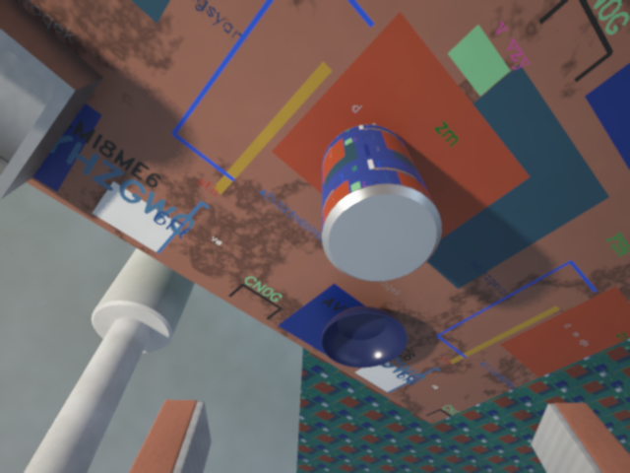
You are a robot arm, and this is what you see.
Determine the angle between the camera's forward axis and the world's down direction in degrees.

Approximately 36°.

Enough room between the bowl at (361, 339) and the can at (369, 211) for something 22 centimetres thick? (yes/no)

No.

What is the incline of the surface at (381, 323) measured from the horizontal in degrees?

Approximately 3°.

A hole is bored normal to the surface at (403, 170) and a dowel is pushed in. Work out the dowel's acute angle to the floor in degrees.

Approximately 0°.

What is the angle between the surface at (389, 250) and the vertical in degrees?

Approximately 90°.

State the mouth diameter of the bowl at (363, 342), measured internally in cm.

Approximately 9 centimetres.

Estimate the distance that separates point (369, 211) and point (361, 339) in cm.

Approximately 27 centimetres.

